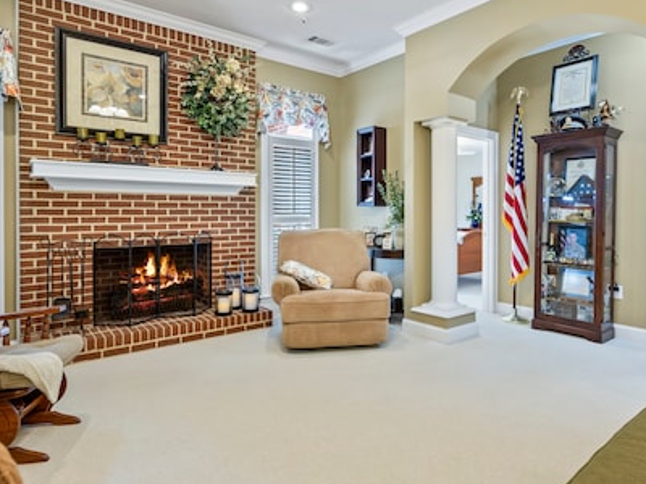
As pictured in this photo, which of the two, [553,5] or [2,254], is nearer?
[553,5]

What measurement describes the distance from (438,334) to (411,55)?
2602 millimetres

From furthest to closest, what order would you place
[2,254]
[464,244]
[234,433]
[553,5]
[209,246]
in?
[464,244] → [209,246] → [2,254] → [553,5] → [234,433]

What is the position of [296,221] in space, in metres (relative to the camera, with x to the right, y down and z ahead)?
(-0.31, -0.26, 5.52)

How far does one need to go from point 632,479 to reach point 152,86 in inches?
175

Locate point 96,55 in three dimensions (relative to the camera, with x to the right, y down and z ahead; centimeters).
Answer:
(-199, -166, 400)

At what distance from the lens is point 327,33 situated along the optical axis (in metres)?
4.52

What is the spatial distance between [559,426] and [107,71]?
14.4 feet

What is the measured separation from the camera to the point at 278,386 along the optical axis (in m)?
3.11

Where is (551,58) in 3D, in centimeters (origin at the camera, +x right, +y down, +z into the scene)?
(238, -191, 445)

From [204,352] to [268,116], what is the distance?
8.62 ft

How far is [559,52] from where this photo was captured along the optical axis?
14.4 ft

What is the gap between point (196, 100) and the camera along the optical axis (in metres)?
4.47

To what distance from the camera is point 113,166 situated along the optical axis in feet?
13.0

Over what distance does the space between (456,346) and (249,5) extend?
3516 millimetres

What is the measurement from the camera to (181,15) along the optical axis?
4.27m

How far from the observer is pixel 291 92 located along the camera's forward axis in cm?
522

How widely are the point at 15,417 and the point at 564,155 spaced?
15.0ft

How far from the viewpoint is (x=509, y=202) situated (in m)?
4.50

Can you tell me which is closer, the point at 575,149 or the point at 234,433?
the point at 234,433

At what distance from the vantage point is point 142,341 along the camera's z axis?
154 inches

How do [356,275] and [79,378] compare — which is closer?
[79,378]

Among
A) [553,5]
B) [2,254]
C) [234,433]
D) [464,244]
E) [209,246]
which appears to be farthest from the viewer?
[464,244]
